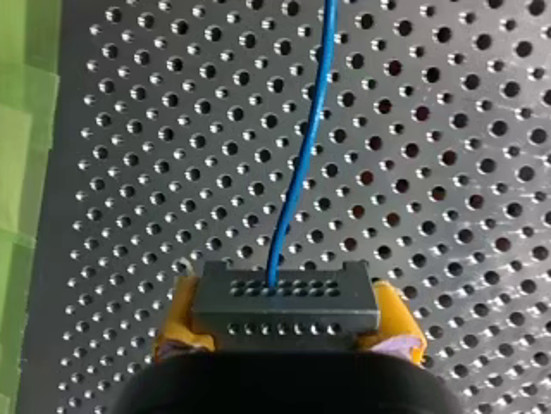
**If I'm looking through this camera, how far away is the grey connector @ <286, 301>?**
12.2 cm

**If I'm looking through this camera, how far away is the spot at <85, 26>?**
30.5 cm

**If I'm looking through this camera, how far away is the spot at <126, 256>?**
33.3 cm

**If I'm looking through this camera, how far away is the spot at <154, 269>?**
33.1 cm

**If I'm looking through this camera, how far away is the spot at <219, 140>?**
30.4 cm

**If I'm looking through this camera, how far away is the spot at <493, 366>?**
30.1 cm

